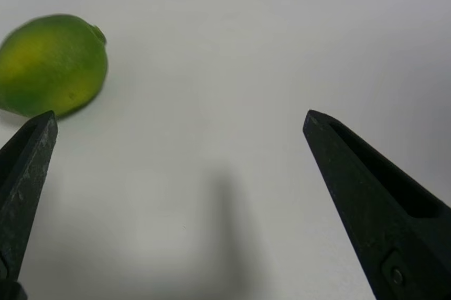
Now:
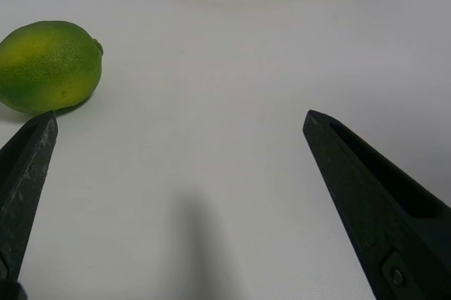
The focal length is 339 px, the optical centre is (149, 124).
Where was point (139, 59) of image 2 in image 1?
[147, 38]
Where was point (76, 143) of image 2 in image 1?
[92, 144]
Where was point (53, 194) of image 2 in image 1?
[77, 202]
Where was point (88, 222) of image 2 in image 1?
[115, 229]
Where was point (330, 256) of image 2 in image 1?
hidden
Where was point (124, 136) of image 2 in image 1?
[140, 130]
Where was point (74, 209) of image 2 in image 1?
[99, 217]
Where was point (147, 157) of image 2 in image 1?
[166, 152]
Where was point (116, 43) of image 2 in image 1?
[120, 21]
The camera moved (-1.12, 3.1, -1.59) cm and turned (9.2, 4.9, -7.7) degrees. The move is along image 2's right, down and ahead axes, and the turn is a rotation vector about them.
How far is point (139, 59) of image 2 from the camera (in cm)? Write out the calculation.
Match in image 1: (147, 38)
Lens distortion: small
With the camera's turn undone = (147, 38) rotated by (-9.2, -4.9, 7.7) degrees = (126, 92)
Disparity in y = 92 - 59 = 33 px
Pixels from centre = 92 - 124 = -32 px
Depth = (focal length × move down - pixels from centre × move ahead) / disparity = (339 × 3.1 - (-32) × (-1.59)) / 33 = (1050.9 - 50.88) / 33 = 1000.02 / 33 = 30.3 cm
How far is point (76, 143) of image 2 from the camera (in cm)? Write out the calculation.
Match in image 1: (92, 144)
Lens distortion: small
With the camera's turn undone = (92, 144) rotated by (-9.2, -4.9, 7.7) degrees = (54, 190)
Disparity in y = 190 - 143 = 47 px
Pixels from centre = 190 - 124 = 66 px
Depth = (focal length × move down - pixels from centre × move ahead) / disparity = (339 × 3.1 - 66 × (-1.59)) / 47 = (1050.9 - (-104.94)) / 47 = 1155.84 / 47 = 24.6 cm
